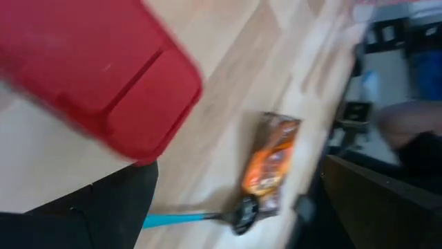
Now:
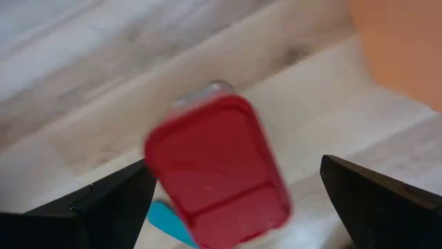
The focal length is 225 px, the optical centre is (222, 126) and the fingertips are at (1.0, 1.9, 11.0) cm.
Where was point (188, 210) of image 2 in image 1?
[97, 109]
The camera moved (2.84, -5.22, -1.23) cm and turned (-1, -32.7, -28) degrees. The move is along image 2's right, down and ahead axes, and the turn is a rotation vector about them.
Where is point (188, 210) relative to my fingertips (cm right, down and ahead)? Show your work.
In image 1: (97, 109)
Lens distortion: small
Corrected for the turn = (97, 109) rotated by (1, 32.7, 28) degrees = (252, 86)
Shift in y = 86 − 210 = -124 px
Pixels from centre = 86 − 126 = -40 px
Depth = (focal length × move down − pixels from centre × move ahead) ÷ shift = (225 × (-5.22) − (-40) × (-1.23)) ÷ (-124) = (-1174.5 − 49.2) ÷ (-124) = -1223.7 ÷ (-124) = 9.9 cm
Right of the camera = (x − centre x) × depth ÷ focal length = (188 − 222) × 9.9 ÷ 225 = -1.5 cm
Down from the camera = (y − centre y) × depth ÷ focal length = (210 − 126) × 9.9 ÷ 225 = 3.7 cm
From the fingertips = (right, down, depth) − fingertips = (-1.5, 3.7, 9.9) − (1.0, 1.9, 11.0) = (-2.5, 1.8, -1.1) cm
Between the fingers? maybe
